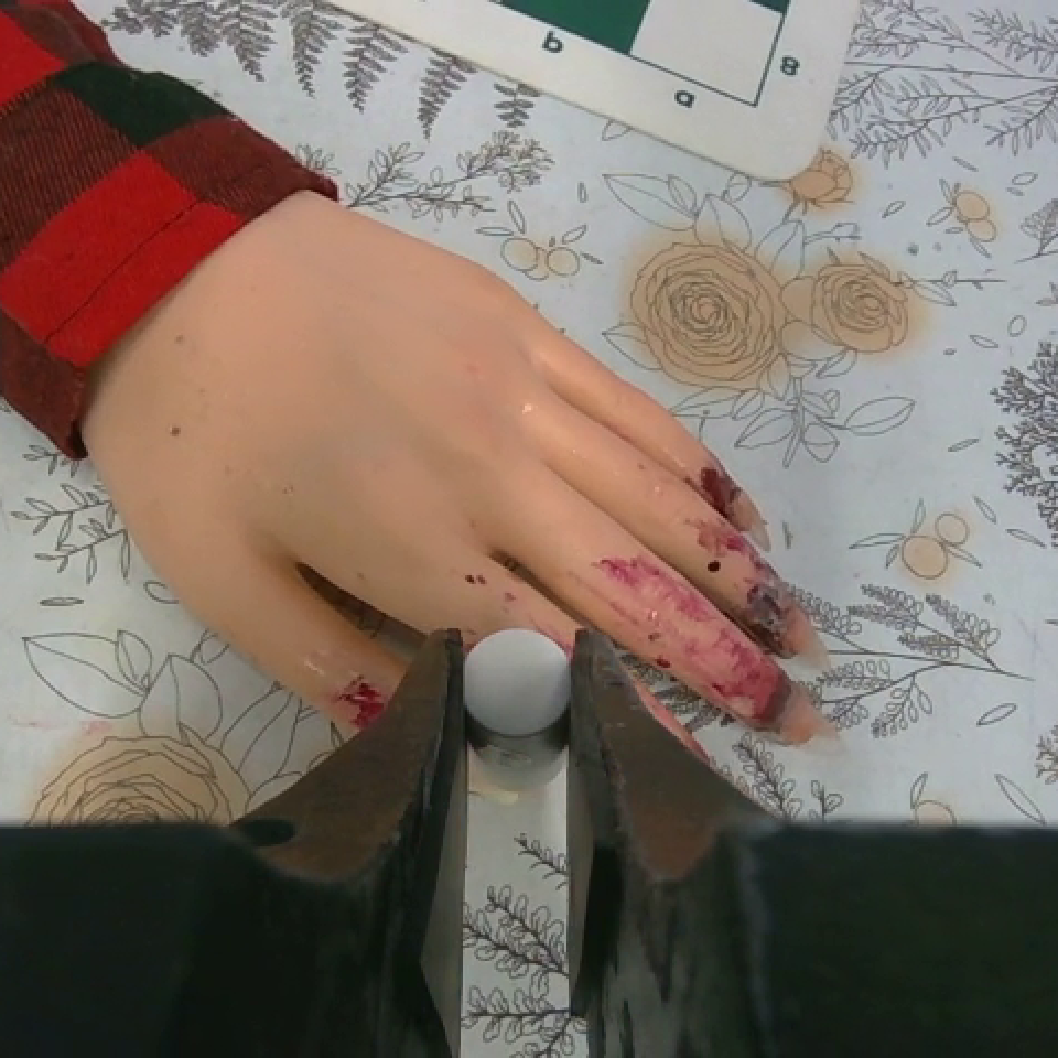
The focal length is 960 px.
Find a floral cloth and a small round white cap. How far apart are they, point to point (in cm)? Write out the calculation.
Floral cloth: pixel (1041, 347), depth ≈ 25.0 cm
Small round white cap: pixel (516, 671), depth ≈ 12.9 cm
Offset across the image ≈ 15.4 cm
Depth offset = 25.0 − 12.9 = 12.1 cm
Total distance = √(offset across the image² + depth offset²) = √(15.4² + 12.1²) = 19.6 cm
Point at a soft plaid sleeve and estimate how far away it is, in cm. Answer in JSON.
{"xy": [29, 175], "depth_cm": 15.9}
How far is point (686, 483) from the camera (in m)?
0.195
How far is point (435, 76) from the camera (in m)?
0.244
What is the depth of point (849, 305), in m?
0.243
